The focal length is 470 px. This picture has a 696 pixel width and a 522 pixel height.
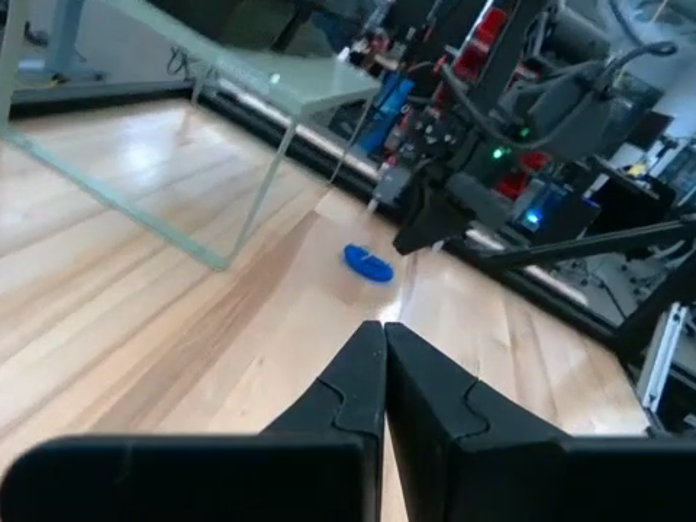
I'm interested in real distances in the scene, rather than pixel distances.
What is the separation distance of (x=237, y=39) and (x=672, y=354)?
2.089 ft

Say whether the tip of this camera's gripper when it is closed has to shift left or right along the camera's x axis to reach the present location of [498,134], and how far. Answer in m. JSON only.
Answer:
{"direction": "right", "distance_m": 0.132}

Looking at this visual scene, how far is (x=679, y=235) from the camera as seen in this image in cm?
60.4

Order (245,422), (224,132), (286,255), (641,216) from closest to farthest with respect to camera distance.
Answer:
(245,422) → (286,255) → (224,132) → (641,216)

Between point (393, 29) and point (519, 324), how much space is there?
3.486 m

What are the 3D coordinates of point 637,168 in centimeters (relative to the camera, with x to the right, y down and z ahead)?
(216.6, -68.9, 352.9)

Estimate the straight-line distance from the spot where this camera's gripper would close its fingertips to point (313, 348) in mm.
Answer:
255

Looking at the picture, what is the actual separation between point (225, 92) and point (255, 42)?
0.366 m

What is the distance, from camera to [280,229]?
484 millimetres

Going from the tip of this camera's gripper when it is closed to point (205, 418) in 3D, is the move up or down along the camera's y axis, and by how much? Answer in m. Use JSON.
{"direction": "down", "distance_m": 0.068}

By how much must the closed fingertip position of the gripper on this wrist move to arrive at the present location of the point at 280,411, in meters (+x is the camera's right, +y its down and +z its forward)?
(-0.051, 0.074, 0.183)

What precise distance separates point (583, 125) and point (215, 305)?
320mm

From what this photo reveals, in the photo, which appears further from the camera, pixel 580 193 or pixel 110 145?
pixel 580 193

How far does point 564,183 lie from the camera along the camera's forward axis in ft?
11.811

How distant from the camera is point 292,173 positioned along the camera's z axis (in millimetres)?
630

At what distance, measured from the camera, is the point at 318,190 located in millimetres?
628

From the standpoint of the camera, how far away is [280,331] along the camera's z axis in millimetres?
354

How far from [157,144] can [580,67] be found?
0.416 metres

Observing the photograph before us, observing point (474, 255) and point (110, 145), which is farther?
point (474, 255)

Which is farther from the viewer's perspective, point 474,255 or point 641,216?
point 641,216

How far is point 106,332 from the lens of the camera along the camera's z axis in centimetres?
27.5

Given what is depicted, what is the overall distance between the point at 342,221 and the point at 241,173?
0.135 m

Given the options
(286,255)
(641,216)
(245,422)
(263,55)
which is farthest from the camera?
(641,216)

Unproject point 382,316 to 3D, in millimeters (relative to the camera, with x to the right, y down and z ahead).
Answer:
(32, 53, 444)

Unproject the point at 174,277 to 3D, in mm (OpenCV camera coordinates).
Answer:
(-128, 12, 345)

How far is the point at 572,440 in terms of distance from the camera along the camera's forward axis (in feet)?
0.120

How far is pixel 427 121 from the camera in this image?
445mm
